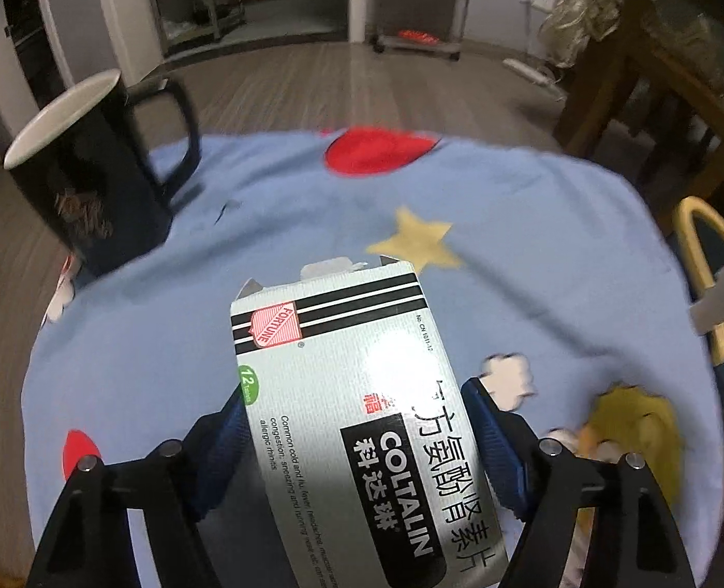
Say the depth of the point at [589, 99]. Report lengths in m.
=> 0.512 m
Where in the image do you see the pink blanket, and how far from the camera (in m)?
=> This photo doesn't show any pink blanket.
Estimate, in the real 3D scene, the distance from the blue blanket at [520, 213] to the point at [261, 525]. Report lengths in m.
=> 0.241 m
